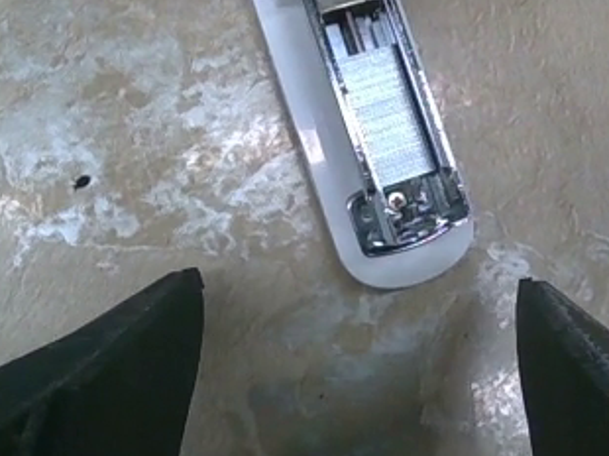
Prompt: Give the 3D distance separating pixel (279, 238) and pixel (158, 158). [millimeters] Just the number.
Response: 30

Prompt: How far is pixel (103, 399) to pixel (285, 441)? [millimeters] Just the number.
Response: 66

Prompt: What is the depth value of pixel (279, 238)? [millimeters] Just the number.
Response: 162

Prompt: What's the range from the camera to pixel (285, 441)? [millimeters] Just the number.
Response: 161

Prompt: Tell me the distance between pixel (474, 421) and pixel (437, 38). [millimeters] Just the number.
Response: 84

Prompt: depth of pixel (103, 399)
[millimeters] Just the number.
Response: 103

